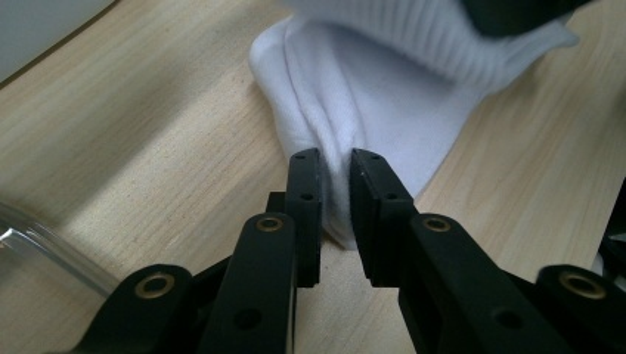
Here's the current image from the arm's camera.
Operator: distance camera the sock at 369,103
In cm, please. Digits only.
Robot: 11.3
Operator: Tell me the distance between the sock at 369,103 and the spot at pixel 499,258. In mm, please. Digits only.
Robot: 85
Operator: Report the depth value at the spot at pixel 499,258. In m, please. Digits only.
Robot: 0.132
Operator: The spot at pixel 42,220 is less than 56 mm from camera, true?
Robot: no
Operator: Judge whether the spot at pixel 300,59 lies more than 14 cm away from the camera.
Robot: no
